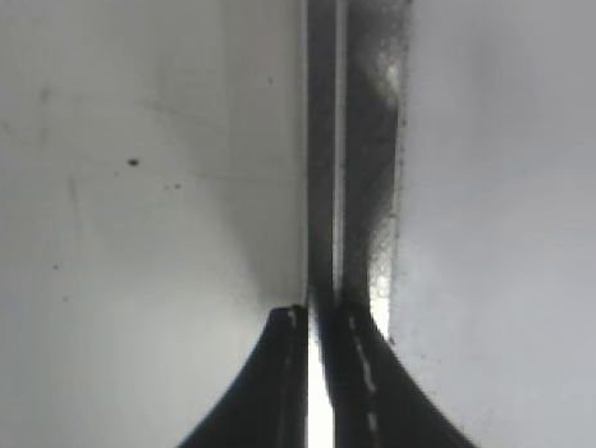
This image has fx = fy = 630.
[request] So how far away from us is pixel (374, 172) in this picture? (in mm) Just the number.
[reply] 113
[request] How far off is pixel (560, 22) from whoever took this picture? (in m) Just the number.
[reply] 0.107
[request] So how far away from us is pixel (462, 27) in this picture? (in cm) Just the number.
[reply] 10.6
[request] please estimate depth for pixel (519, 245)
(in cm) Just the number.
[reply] 12.4
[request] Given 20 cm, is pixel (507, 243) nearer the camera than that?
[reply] yes
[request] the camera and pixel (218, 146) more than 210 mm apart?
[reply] no
